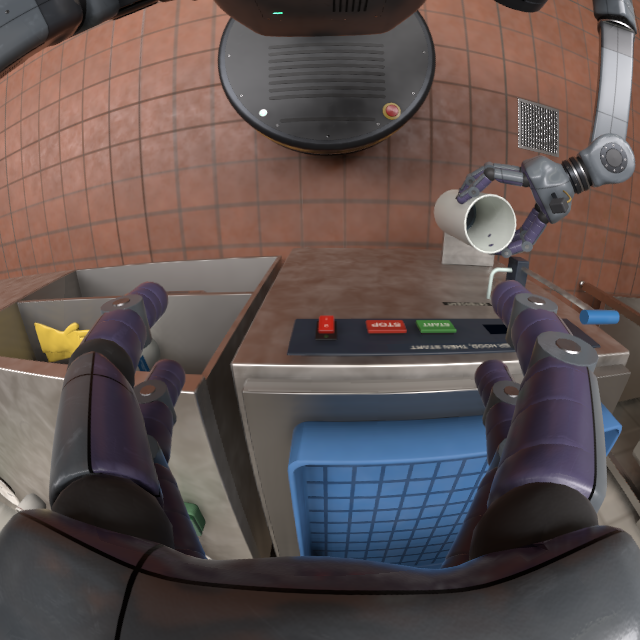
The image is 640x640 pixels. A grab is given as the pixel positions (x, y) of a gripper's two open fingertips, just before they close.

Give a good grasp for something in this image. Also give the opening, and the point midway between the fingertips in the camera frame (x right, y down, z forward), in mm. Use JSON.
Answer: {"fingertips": [[378, 113], [405, 108]], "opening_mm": 74, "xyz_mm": [185, -536, 703]}

